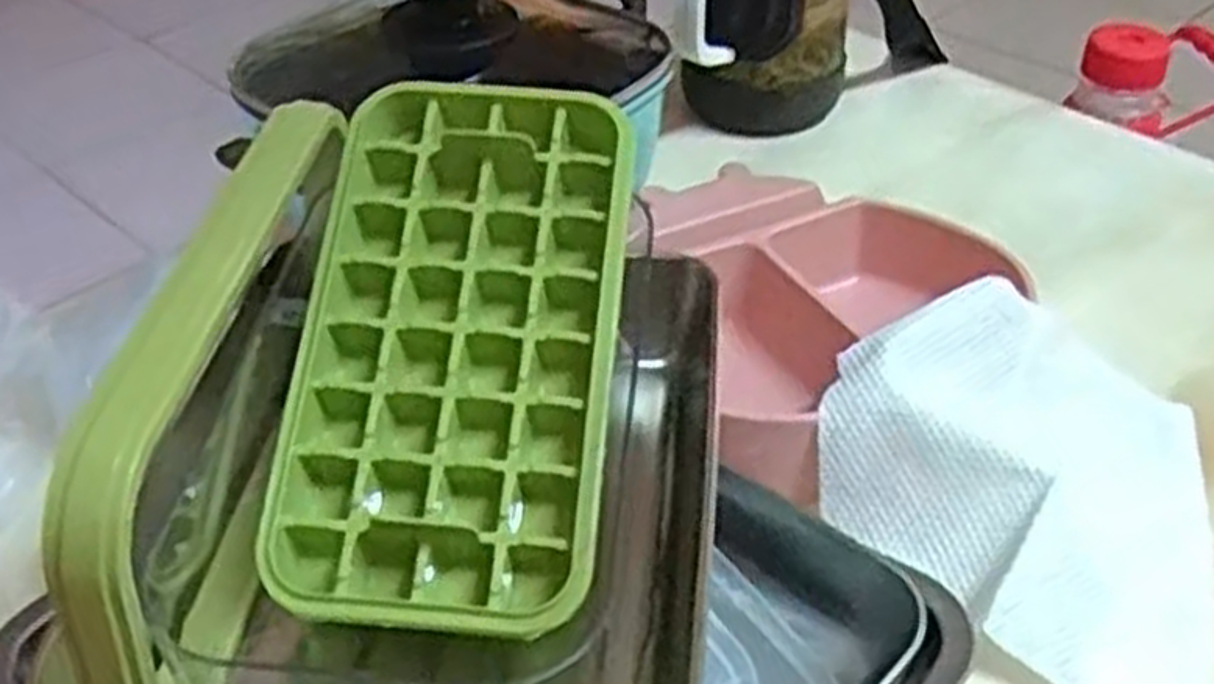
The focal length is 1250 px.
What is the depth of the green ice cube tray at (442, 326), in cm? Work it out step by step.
Opposite edges: (470, 85), (417, 630)
Actual span ≈ 20.4 cm
Apparent span = √((470 − 417)² + (630 − 85)²) = 548 px
Depth = focal length × actual span / apparent span = 1250 × 20.4 / 548 = 46.5 cm
